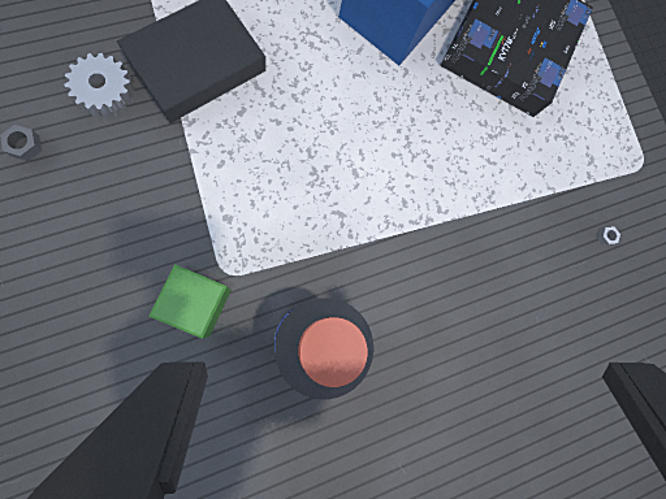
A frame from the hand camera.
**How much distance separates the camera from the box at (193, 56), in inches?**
12.0

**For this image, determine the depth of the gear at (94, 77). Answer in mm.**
306

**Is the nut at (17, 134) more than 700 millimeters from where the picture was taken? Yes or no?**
no

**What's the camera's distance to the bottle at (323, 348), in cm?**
19.6

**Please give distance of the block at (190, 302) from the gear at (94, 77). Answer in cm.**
17.3

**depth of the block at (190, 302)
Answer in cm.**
26.7

